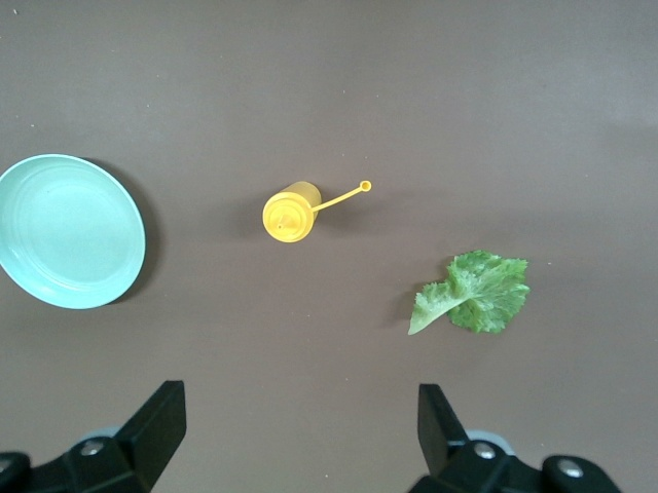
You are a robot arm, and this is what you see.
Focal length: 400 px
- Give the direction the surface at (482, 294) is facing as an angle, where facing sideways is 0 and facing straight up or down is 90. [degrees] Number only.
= 77
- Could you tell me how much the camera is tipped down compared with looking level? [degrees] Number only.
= 76
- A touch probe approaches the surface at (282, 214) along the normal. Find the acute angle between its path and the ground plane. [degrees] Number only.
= 79
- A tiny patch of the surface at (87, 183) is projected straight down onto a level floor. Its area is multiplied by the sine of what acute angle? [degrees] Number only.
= 77
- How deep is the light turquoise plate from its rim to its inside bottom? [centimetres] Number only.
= 1.8
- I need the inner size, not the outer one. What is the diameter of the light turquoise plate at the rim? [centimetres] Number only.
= 18.6
